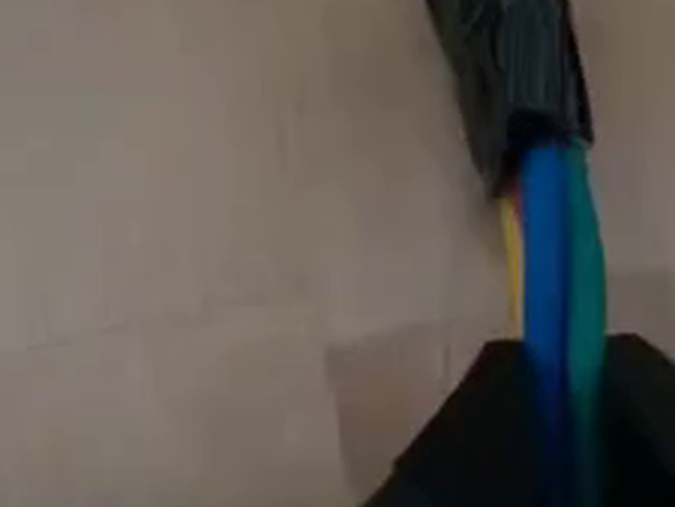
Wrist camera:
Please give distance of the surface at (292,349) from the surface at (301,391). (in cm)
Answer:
0.4cm.
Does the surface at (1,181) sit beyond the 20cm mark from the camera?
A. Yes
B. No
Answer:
B
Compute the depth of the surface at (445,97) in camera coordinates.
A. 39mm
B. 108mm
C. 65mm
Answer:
B
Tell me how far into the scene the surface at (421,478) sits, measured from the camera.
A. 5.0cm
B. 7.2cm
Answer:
B
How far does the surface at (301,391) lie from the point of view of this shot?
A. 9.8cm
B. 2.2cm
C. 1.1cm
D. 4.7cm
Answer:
A
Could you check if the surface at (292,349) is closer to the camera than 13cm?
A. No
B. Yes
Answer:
B
